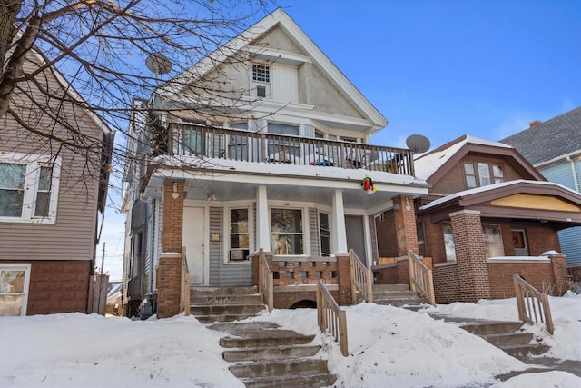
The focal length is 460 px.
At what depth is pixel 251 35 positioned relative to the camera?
1538 cm

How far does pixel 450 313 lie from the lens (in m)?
11.3

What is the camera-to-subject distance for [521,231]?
747 inches

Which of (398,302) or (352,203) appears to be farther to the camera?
(352,203)

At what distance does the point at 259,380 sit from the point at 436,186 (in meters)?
12.9

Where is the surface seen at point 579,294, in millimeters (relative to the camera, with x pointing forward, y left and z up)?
(14977, -9400, -3276)

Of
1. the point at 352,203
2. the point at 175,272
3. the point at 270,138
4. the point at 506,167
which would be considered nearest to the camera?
the point at 175,272

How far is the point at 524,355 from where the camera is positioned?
8.70 meters

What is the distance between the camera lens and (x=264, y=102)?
49.2ft

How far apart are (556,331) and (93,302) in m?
11.1

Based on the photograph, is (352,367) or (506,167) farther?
(506,167)

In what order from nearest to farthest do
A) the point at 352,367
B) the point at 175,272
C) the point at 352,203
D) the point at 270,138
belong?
the point at 352,367
the point at 175,272
the point at 270,138
the point at 352,203

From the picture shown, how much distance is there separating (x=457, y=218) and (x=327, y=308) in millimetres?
7966

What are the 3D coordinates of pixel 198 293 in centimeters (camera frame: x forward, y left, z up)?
(1123, 225, -243)

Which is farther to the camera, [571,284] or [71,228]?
[571,284]

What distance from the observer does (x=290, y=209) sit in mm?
14938

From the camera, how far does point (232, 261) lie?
14.0 metres

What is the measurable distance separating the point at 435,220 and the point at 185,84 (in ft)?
40.8

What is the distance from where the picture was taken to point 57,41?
5848mm

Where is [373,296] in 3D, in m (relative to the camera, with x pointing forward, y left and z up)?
(12.44, -2.24, -2.77)

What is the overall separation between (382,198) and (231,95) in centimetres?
594

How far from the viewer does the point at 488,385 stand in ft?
22.2

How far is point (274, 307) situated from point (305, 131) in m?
6.35
